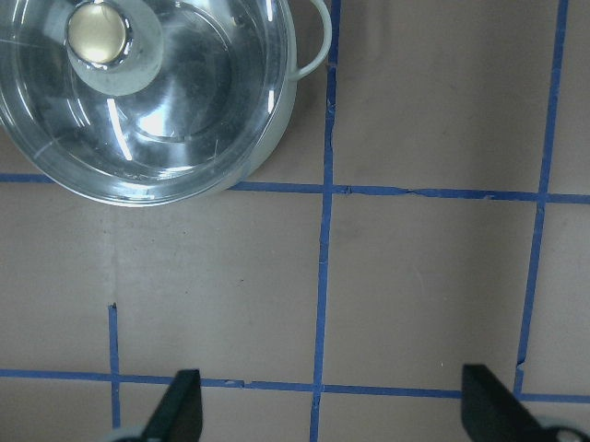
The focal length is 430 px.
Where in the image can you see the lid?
[176,110]

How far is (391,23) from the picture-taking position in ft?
1.477

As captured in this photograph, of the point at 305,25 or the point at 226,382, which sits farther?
the point at 226,382

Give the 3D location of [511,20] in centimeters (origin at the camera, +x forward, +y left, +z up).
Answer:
(44.6, -22.4, 21.0)

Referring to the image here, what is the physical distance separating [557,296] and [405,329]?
177 mm

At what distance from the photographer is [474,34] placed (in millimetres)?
449

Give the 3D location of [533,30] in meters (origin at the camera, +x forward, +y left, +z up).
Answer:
(0.447, -0.248, 0.200)

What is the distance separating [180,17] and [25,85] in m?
0.152

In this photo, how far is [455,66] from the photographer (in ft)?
1.492

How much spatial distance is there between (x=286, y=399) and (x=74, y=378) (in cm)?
26.1

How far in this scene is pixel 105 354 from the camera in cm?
51.7

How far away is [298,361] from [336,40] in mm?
366

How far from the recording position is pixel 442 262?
488mm

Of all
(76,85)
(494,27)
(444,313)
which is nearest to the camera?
(76,85)

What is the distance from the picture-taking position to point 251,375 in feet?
1.691

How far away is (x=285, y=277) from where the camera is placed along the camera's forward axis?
496mm

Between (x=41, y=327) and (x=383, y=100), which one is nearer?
(x=383, y=100)

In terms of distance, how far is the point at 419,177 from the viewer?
1.553 ft
